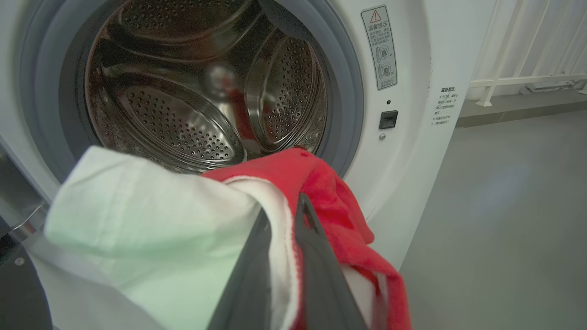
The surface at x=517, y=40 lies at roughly 1.14 m from the camera.
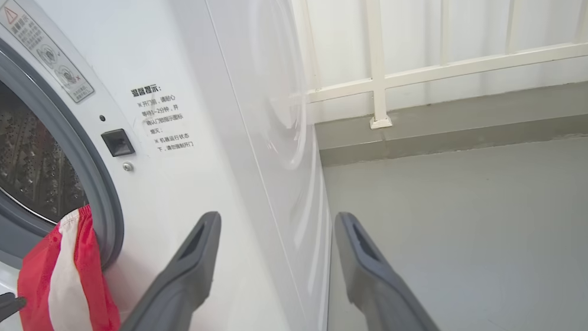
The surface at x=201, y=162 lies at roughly 0.21 m from the camera.
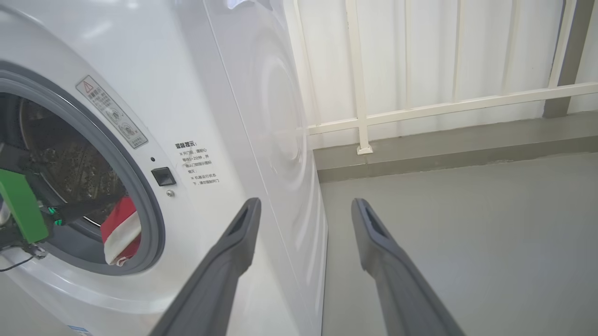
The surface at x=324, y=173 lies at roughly 1.06 m from the camera.
